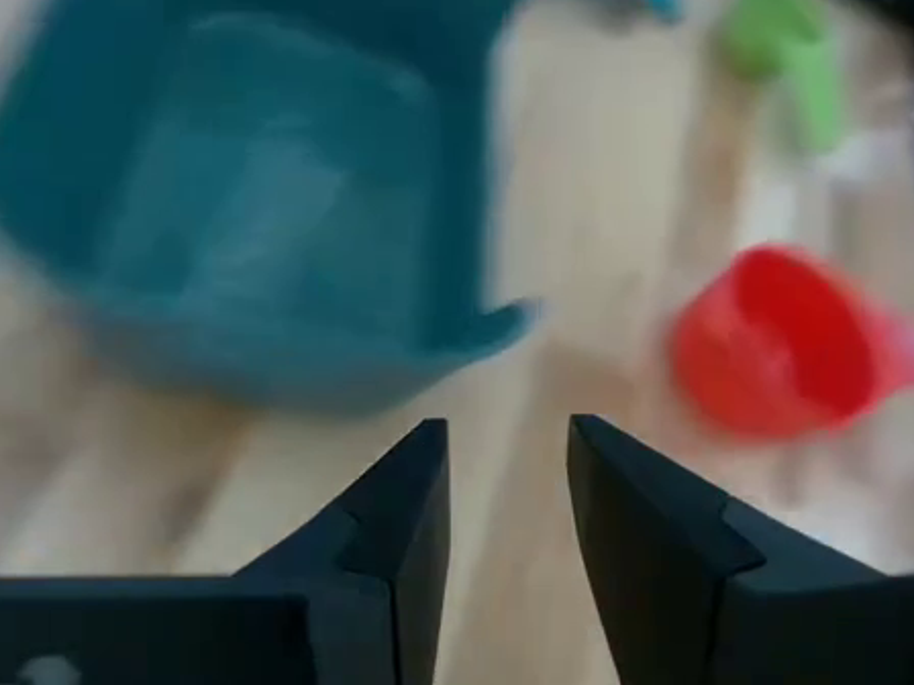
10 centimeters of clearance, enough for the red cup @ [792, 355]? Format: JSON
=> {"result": true}
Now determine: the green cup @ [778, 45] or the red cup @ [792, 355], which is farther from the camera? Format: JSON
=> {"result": "green cup"}
